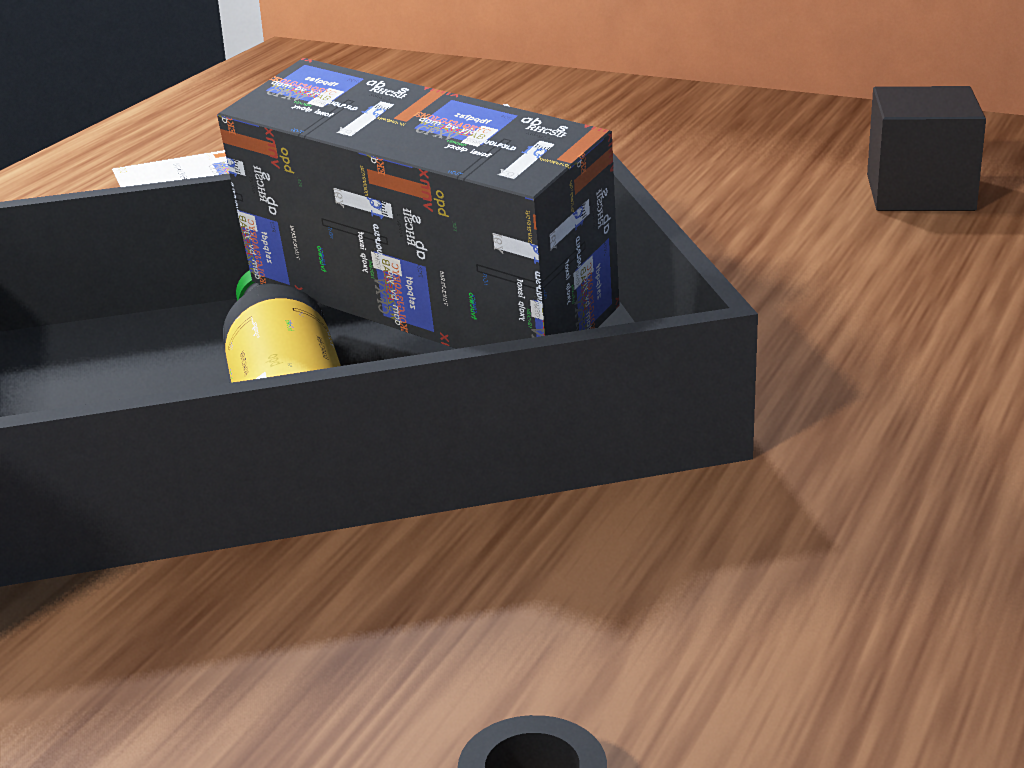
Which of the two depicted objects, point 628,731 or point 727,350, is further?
point 727,350

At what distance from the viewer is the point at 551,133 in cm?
72.8

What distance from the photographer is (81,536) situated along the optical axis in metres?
0.670

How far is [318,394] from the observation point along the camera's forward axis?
0.666 metres

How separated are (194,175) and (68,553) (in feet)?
1.562

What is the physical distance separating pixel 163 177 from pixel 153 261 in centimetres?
22.5

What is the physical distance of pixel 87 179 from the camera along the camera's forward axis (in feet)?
3.602

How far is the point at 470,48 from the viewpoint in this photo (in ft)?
4.298

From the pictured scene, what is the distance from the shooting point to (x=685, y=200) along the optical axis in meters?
1.019

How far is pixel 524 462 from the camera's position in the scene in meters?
0.707

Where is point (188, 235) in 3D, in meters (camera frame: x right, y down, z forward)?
(-0.180, -0.083, 0.884)

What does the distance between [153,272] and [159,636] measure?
30.7cm

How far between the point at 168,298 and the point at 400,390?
272 millimetres

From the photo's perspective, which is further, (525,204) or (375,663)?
(525,204)

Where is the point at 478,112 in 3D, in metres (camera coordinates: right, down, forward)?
(-0.016, -0.128, 0.750)

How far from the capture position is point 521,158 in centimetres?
71.2

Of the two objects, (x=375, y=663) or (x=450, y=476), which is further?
(x=450, y=476)
